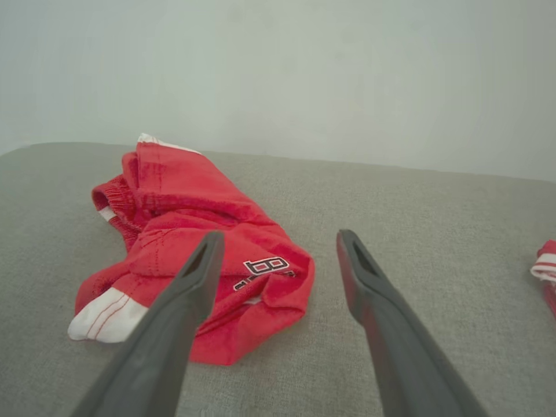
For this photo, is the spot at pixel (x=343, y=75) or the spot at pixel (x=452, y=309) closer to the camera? The spot at pixel (x=452, y=309).
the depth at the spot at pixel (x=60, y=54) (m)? 0.606 metres.
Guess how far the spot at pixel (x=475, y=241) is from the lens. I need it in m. 0.263 metres.
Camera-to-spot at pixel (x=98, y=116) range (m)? 0.671 metres.
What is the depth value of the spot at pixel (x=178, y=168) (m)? 0.290 metres.
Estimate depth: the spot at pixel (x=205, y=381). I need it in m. 0.180 metres.
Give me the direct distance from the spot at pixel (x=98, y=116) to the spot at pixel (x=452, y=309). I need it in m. 0.776 metres.
